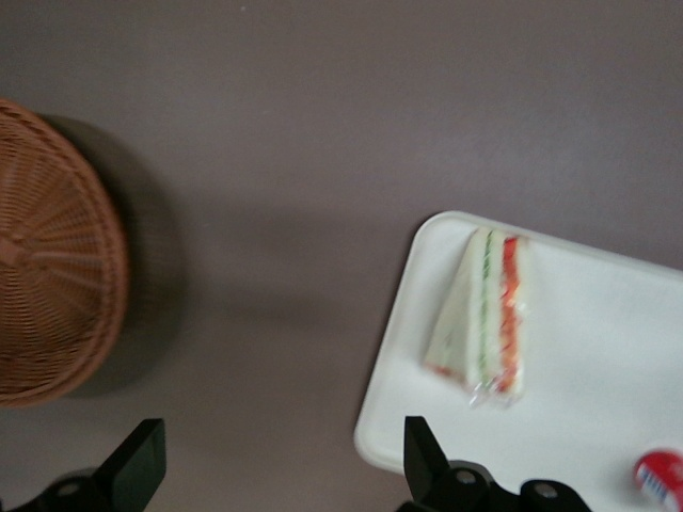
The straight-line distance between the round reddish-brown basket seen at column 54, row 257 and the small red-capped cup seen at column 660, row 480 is fifty-nine centimetres.
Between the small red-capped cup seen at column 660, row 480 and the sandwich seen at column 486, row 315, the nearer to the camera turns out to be the sandwich.
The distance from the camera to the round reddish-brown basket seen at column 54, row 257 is forty centimetres.
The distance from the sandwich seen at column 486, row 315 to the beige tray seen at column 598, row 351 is fifteen centimetres.
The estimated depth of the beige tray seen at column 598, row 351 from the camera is thirty-eight centimetres.
